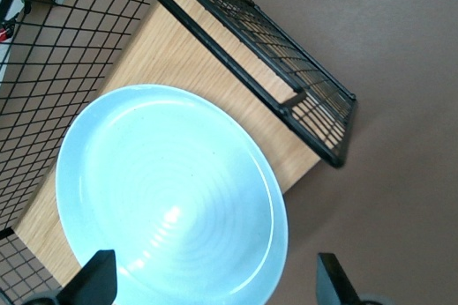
Prompt: Is the closest approach of the TCP's axis to the glossy plate near (164, 183) within 3 centimetres?
A. Yes
B. No
Response: B.

Prompt: In the approach direction, what's the distance between the fingertips and the glossy plate near (164, 183)?
A. 9.2 centimetres
B. 5.8 centimetres
Response: A.

